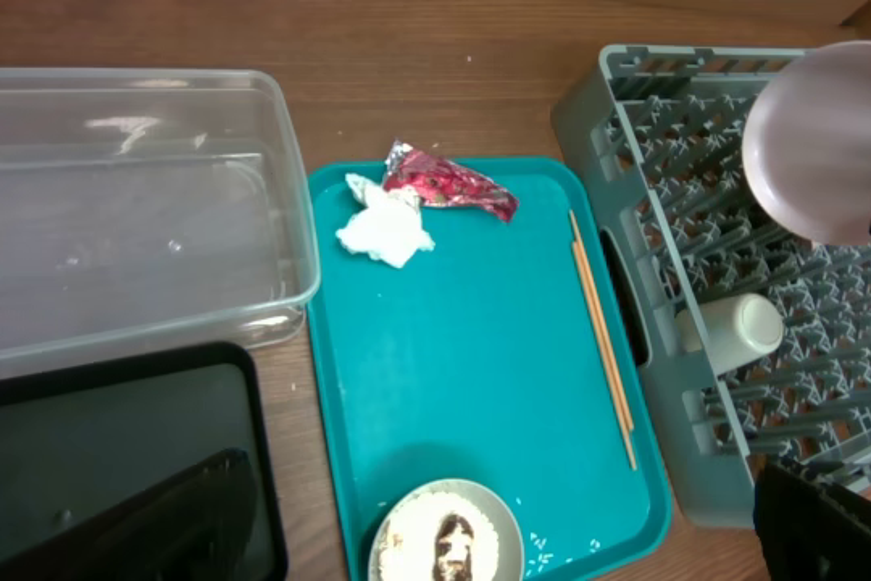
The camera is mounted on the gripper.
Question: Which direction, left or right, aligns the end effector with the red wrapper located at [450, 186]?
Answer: left

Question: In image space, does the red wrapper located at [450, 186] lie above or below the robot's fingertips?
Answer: above

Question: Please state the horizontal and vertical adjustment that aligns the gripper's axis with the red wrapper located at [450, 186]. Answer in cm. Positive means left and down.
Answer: (+5.6, +6.1)

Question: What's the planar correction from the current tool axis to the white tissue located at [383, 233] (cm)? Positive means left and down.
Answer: (+11.2, +8.7)

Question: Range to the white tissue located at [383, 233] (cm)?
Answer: 46.9

